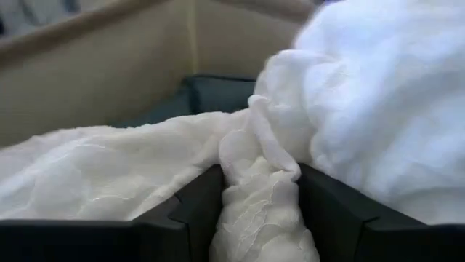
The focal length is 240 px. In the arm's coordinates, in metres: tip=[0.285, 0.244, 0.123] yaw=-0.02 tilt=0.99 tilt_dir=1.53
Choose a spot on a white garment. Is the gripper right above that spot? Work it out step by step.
White garment: at (349, 116)
Spot straight below the gripper: (256, 175)
Error right in the picture ≈ 0.028 m
Error up in the picture ≈ 0.003 m
Picture right, in the arm's axes = (cos(yaw), sin(yaw)) = (cos(-0.02), sin(-0.02)) = (1.000, -0.020)
Picture up, in the arm's axes = (-sin(yaw), cos(yaw)) = (0.020, 1.000)
Move = error right * picture right + error up * picture up = 0.028 * (1.000, -0.020) + 0.003 * (0.020, 1.000) = (0.028, 0.002) m
Target = tip + move = (0.285, 0.244) + (0.028, 0.002) = (0.313, 0.246) m
Length of the move = sqrt(0.028^2 + 0.002^2) = 0.028 m
Lined up (within 0.02 m)? 0.028 >= 0.02, so no
